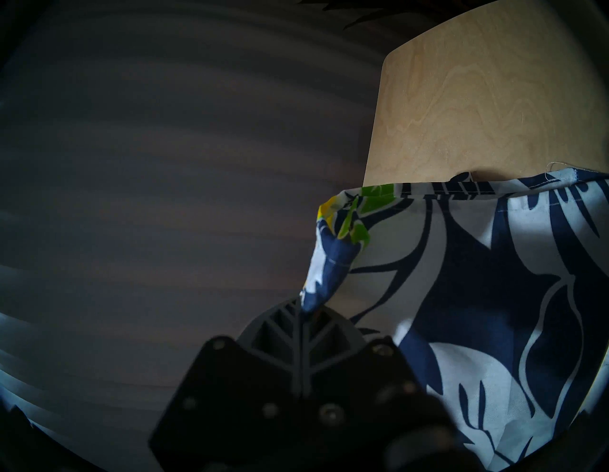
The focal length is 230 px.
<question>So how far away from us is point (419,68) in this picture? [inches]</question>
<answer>Maybe 9.9 in.</answer>
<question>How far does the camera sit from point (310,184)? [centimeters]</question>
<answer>It's about 84.7 cm away.</answer>
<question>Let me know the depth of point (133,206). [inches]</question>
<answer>Close to 26.9 in.</answer>
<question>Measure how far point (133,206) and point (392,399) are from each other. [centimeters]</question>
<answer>Somewhere around 85.1 cm.</answer>
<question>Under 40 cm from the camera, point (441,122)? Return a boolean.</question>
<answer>true</answer>
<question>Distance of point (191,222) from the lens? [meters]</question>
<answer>0.756 m from the camera.</answer>
